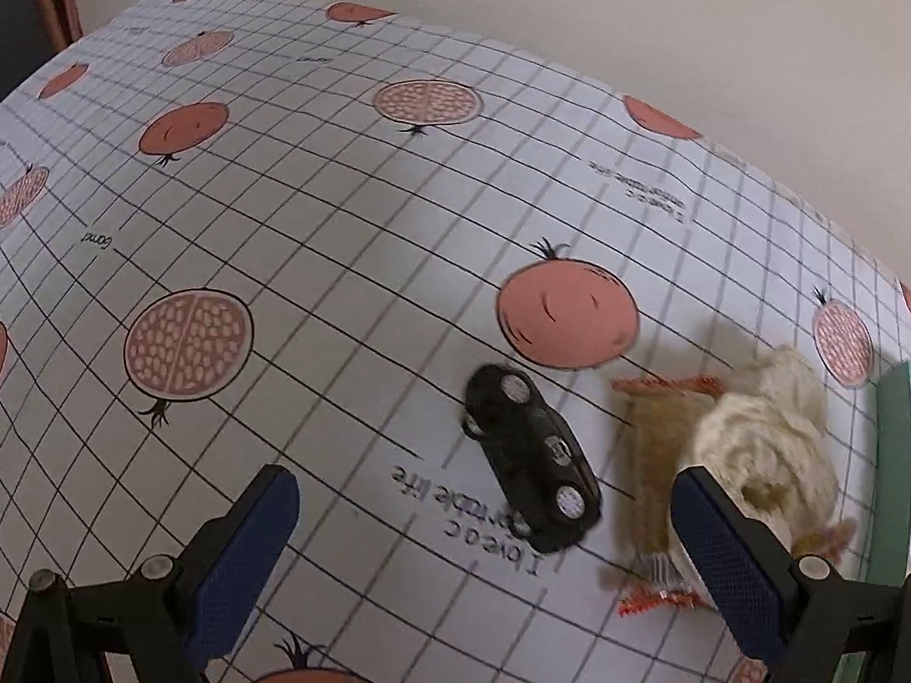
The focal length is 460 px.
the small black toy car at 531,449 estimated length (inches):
3
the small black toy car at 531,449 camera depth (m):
0.15
